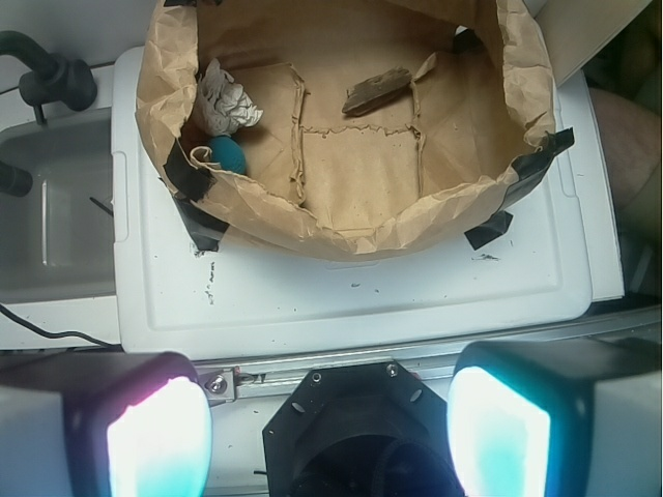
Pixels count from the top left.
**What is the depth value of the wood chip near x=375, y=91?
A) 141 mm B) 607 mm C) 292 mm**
C) 292 mm

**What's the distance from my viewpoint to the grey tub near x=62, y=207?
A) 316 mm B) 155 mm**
A) 316 mm

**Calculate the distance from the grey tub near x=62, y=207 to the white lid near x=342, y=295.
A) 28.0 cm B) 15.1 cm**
A) 28.0 cm

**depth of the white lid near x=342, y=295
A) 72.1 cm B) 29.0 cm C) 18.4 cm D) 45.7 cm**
B) 29.0 cm

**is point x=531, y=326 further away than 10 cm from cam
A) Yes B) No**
A) Yes

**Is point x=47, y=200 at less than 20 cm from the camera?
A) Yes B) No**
B) No

